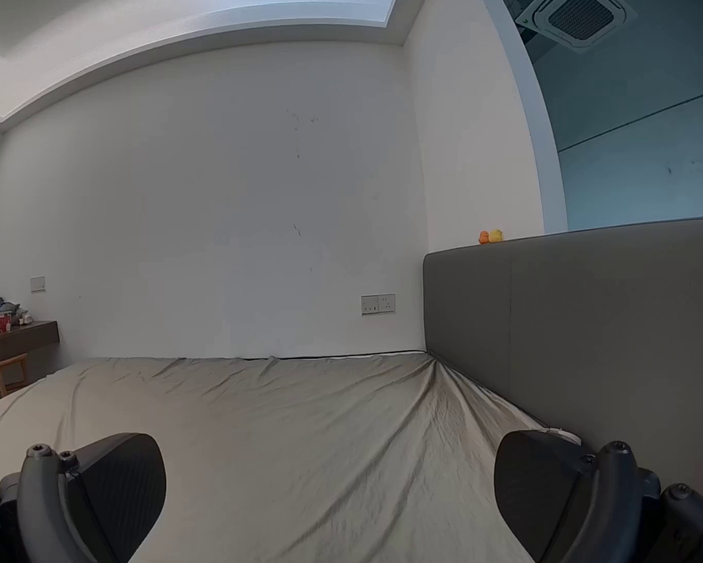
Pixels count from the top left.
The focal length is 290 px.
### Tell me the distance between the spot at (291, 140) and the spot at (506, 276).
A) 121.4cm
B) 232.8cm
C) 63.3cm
A) 121.4cm

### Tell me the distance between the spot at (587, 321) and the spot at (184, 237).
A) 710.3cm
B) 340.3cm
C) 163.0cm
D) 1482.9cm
C) 163.0cm

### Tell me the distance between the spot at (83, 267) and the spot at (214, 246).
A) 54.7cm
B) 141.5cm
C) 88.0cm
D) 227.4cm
C) 88.0cm

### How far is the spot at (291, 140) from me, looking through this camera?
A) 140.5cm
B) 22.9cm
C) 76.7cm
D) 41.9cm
A) 140.5cm

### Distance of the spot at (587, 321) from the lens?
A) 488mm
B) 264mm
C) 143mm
A) 488mm

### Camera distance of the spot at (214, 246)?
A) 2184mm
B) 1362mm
B) 1362mm

